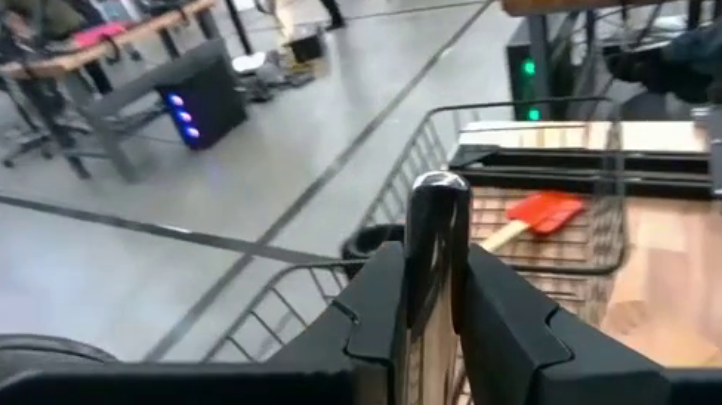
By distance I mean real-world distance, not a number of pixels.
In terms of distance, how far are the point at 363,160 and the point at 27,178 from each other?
274.2 centimetres

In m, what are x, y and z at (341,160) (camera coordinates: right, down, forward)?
(-0.105, -0.230, 2.608)

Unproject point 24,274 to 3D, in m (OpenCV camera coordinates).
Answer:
(-1.714, 0.365, 2.544)

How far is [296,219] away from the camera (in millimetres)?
2267

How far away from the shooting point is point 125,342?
190.6 cm

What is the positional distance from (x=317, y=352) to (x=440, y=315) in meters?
0.04

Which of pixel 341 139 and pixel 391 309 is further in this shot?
pixel 341 139

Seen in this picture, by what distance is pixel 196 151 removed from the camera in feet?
10.72

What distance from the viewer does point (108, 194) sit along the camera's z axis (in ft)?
10.10

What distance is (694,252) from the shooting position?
46.1 cm

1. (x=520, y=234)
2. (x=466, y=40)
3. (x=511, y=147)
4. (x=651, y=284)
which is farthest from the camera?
(x=466, y=40)

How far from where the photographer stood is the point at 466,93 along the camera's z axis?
2.82 metres

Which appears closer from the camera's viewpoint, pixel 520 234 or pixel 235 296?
pixel 520 234

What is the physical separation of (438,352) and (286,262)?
1.96 meters

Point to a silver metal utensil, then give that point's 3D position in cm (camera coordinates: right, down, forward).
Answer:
(435, 223), at (1.5, 0.4, 9.4)

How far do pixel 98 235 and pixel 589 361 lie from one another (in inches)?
117.99

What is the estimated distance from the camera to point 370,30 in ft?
14.42

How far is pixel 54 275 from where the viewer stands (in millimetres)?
2456
